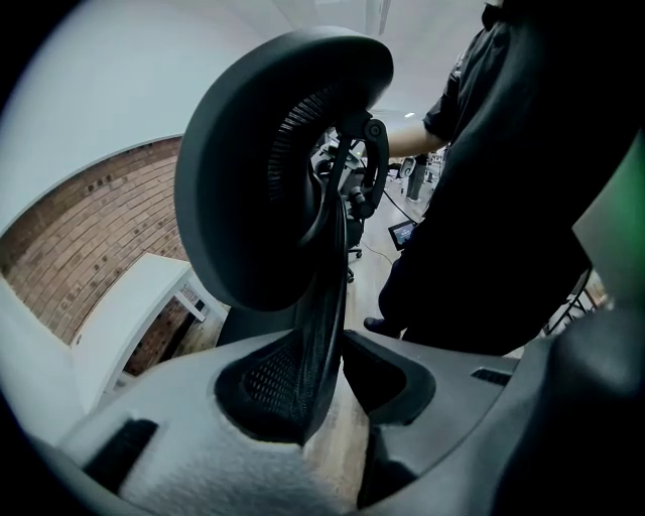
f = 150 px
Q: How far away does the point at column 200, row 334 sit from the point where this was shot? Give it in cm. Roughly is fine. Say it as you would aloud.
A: One hundred four centimetres.
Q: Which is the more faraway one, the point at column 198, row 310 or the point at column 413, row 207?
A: The point at column 413, row 207.
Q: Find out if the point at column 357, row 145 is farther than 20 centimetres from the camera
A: Yep.
